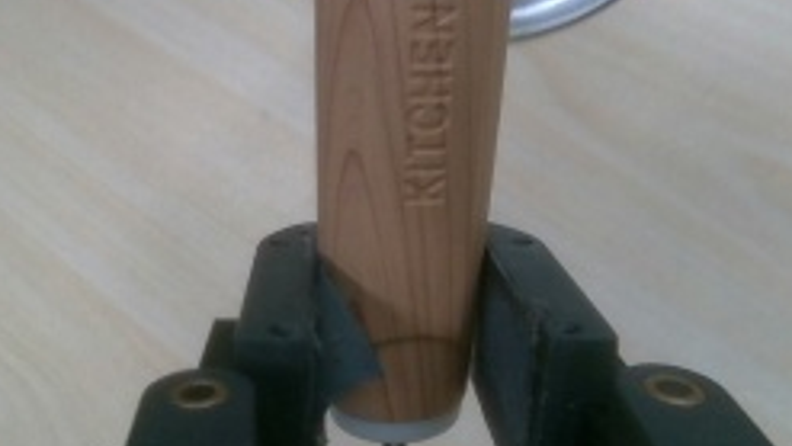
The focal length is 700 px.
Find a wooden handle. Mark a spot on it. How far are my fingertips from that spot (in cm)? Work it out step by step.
Where the fingertips would meet: at (384, 274), depth ~ 11.2 cm
Wooden handle: at (408, 91), depth ~ 7.8 cm
Forward = object depth - fingertip depth = 7.8 - 11.2 = -3.4 cm
Right of the fingertips ~ 0.0 cm
Down from the fingertips ~ -2.2 cm
Total distance = sqrt(forward**2 + right**2 + down**2) = sqrt((-3.4)**2 + 0.0**2 + (-2.2)**2) = 4.0 cm
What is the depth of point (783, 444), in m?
0.18
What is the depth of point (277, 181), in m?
0.23
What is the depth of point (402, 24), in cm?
7.6
